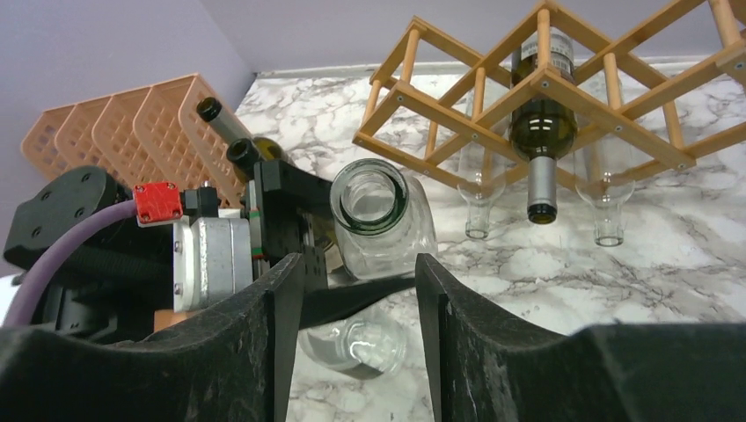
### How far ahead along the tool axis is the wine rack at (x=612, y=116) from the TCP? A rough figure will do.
10 in.

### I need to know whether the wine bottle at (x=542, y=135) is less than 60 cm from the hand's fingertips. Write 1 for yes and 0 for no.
1

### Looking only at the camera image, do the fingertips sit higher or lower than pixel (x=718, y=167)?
Lower.

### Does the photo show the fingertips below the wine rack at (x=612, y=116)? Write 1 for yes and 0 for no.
1.

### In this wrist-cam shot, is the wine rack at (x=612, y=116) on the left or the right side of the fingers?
Right.

